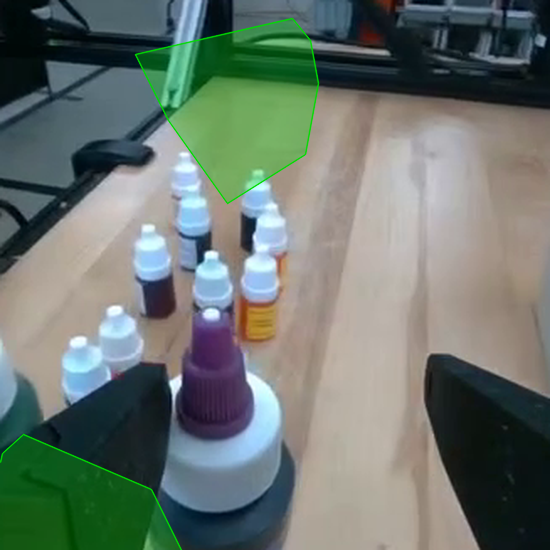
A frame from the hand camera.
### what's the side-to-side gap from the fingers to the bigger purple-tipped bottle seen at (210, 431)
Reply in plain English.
18 mm to the left to line up with the bigger purple-tipped bottle seen at (210, 431).

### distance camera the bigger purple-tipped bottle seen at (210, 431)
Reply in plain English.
I'd say 107 mm.

